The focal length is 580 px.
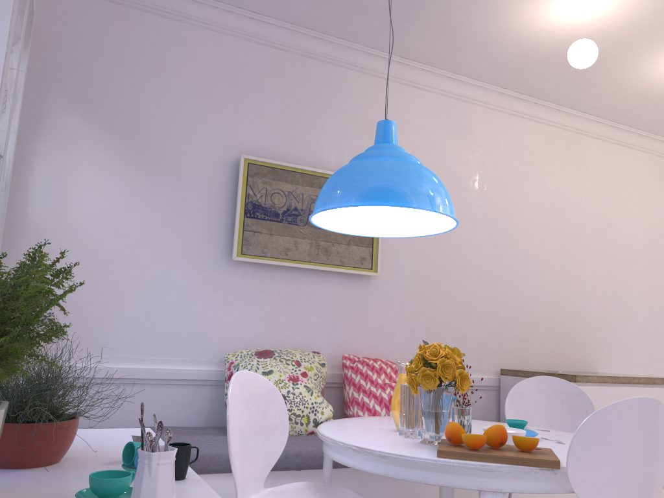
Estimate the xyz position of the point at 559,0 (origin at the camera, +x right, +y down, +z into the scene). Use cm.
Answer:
(129, -141, 326)

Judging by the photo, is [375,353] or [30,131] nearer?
[30,131]

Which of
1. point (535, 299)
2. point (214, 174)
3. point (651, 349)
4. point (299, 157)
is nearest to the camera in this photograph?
point (214, 174)

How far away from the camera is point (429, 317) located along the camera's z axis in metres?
3.89

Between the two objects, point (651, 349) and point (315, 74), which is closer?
point (315, 74)

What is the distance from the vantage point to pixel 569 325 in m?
4.45

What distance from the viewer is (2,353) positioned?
1.10 m

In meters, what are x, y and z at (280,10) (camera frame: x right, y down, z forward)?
(-0.31, -1.45, 3.49)

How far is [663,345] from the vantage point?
4902 mm

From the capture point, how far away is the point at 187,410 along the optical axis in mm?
3128

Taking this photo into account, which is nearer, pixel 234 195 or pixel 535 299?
pixel 234 195

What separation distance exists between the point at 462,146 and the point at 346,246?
1.29 m

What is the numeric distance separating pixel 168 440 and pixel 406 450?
979mm

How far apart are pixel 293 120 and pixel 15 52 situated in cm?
166

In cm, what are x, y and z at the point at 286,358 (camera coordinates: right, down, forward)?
(-25, 59, 311)

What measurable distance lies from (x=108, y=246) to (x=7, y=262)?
476 mm

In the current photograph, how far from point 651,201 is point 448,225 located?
3.69 metres

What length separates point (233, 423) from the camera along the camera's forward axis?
185 cm

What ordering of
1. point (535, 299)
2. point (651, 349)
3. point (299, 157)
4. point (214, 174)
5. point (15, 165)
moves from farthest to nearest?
point (651, 349) > point (535, 299) > point (299, 157) > point (214, 174) > point (15, 165)

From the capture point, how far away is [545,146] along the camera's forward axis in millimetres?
4587

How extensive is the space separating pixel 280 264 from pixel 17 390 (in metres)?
2.09

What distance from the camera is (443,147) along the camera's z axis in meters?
4.13

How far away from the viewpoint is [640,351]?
188 inches
